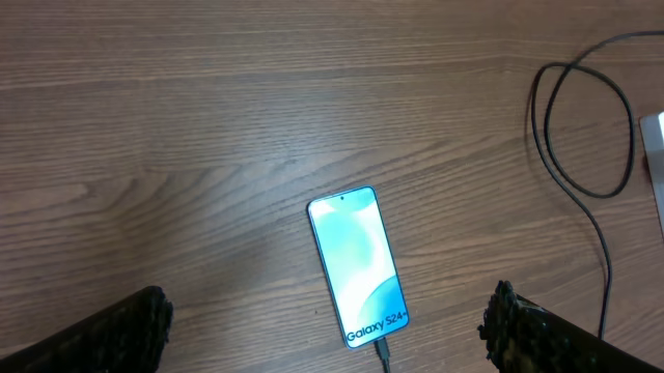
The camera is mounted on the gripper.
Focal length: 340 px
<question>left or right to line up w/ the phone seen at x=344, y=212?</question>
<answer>Right</answer>
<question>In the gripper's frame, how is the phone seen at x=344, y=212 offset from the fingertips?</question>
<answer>0.013 m right / 0.107 m down / 0.233 m forward</answer>
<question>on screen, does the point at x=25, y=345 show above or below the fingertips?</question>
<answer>Below</answer>
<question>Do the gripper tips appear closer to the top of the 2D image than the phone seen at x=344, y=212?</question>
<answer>No</answer>
